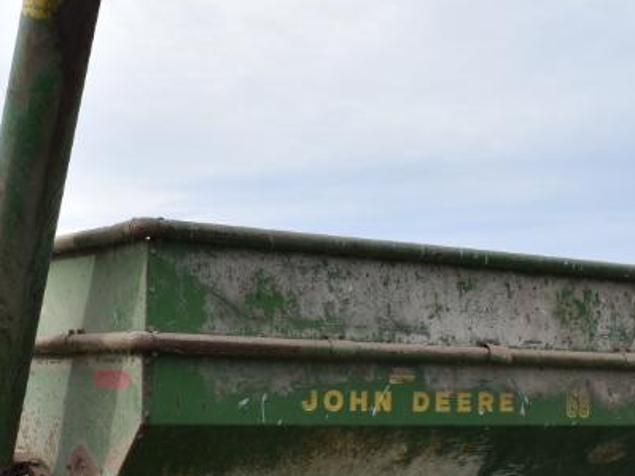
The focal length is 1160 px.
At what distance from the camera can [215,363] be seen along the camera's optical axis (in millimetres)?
3480

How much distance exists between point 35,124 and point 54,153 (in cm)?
10

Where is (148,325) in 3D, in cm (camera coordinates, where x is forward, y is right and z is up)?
(335, -49, -25)

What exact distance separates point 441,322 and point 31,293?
1.46 metres

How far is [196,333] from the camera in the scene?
3.45m

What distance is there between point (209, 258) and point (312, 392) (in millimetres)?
564

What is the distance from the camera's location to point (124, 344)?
338cm

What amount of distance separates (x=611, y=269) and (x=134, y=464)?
2082 mm

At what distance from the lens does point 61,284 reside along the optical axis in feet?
12.5

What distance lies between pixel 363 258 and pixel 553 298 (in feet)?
2.94

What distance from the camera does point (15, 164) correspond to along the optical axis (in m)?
3.23

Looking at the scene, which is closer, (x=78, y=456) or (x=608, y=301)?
(x=78, y=456)

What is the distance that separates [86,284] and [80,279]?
0.18 ft

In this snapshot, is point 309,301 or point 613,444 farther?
point 613,444

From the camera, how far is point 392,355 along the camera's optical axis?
3.85 metres

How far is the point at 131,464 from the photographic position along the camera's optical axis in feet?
11.2

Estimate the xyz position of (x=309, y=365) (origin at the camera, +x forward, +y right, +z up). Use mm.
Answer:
(3693, -28, -405)

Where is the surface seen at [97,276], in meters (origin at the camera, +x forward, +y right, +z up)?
(3.62, -0.69, -0.12)

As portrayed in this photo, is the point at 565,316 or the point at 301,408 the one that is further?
the point at 565,316

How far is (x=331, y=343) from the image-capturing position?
12.2 feet

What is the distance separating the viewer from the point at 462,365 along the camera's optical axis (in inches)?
160
